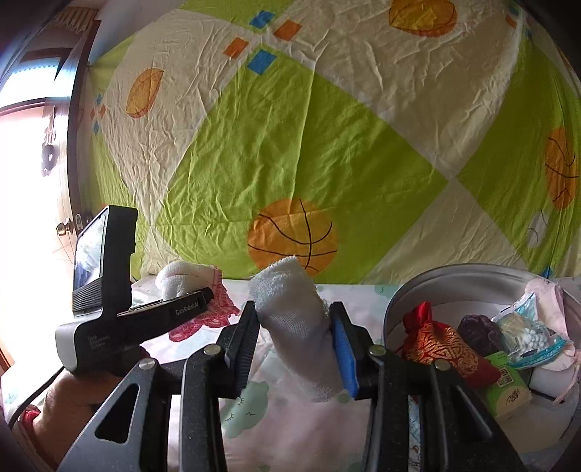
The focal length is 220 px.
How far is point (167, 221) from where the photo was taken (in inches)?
15.96

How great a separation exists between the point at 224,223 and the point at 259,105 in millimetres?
200

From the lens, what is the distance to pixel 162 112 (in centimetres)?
32.0

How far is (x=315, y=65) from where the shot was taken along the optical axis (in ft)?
0.759

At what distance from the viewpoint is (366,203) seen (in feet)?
0.961

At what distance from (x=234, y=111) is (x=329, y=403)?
39.1 cm

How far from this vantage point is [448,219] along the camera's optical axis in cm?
27.9

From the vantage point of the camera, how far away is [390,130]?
24.1 centimetres

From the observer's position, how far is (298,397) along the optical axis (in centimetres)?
17.6

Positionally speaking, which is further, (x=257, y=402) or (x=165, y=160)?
(x=165, y=160)

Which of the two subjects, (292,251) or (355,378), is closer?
(355,378)

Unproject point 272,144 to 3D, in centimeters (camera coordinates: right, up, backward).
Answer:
(-2.9, 15.0, -29.1)

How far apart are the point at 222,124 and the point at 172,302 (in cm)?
28.5

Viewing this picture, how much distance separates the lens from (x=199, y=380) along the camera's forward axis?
0.183ft

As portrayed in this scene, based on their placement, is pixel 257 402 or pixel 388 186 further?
pixel 388 186

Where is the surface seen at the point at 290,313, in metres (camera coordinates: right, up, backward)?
(-0.001, -0.029, -0.100)

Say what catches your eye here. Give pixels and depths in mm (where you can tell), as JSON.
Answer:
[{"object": "rolled white towel", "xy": [290, 301], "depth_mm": 101}, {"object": "red pouch", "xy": [442, 348], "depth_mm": 126}, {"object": "round tin", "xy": [453, 279], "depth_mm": 239}, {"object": "doorway", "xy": [32, 181]}]

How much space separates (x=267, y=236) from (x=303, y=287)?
0.820ft
